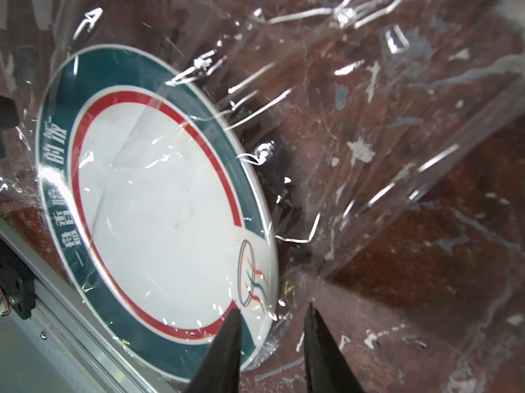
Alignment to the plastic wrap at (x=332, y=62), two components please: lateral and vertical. right: 2.2 cm, then up: 8.5 cm
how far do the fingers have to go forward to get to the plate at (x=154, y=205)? about 5.6 cm
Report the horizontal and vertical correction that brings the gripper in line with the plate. left: 6.9 cm, then up: 1.4 cm
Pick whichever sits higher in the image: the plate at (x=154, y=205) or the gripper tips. the plate at (x=154, y=205)
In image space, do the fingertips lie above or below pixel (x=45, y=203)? below
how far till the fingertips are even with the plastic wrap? about 3.6 cm
